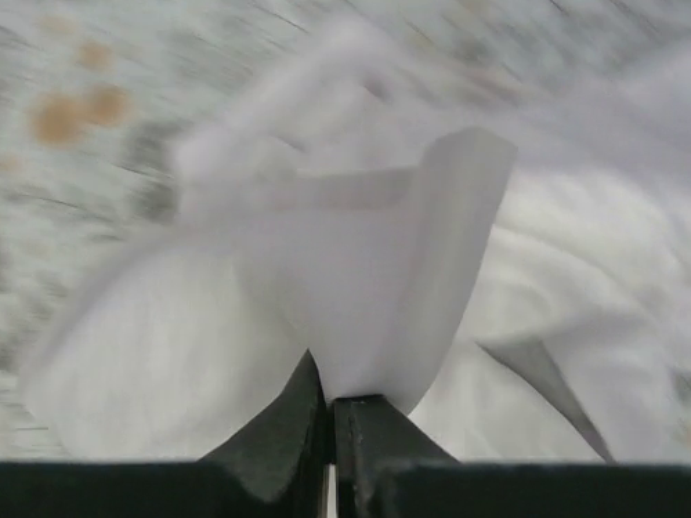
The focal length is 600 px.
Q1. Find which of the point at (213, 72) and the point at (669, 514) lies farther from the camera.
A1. The point at (213, 72) is farther.

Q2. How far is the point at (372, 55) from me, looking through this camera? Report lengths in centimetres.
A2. About 40.3 centimetres from the camera.

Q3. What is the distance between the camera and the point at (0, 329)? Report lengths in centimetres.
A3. Depth: 43.3 centimetres.

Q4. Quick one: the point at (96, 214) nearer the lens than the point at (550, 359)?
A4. Nope

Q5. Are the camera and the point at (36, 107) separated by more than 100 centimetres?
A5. Nope

